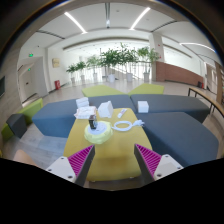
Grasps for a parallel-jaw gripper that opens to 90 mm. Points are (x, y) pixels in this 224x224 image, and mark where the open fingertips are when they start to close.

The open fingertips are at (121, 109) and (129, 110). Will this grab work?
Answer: No

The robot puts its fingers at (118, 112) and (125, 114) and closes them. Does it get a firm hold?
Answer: Yes

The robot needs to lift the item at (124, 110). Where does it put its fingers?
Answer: [[117, 113], [126, 115]]

